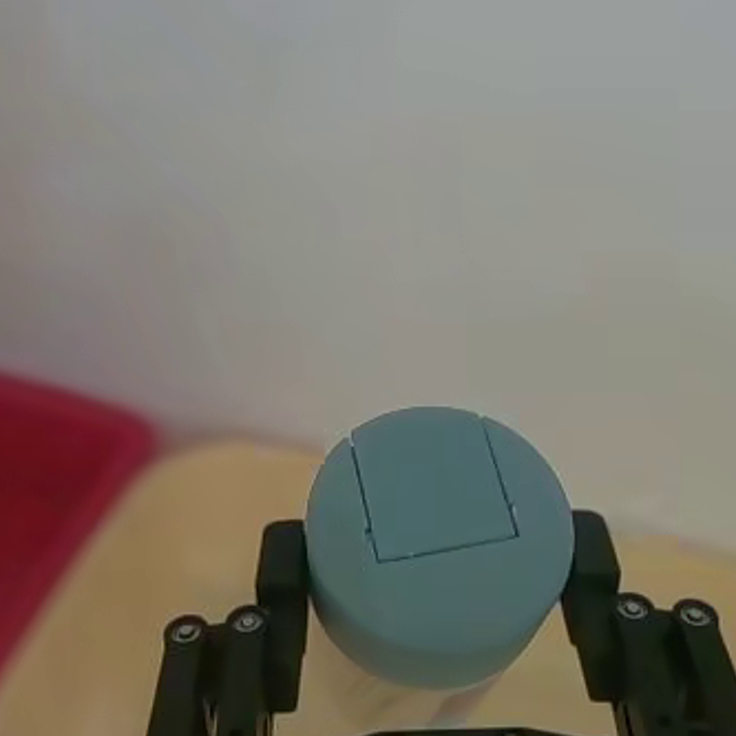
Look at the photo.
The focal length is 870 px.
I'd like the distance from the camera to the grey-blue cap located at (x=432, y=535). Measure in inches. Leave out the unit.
6.3
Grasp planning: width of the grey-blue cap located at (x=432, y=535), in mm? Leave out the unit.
49
